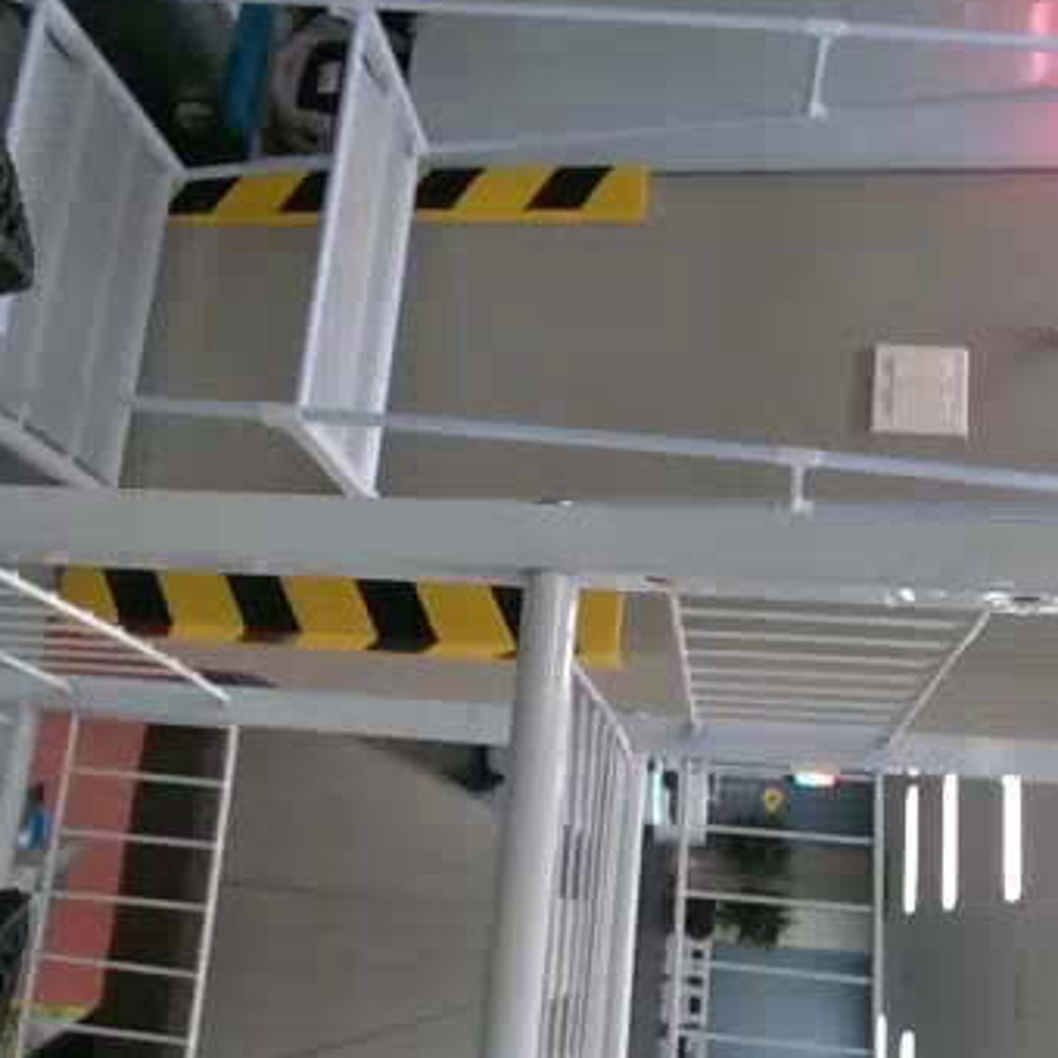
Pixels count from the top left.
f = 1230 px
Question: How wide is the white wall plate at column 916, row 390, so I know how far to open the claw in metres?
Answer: 0.13 m

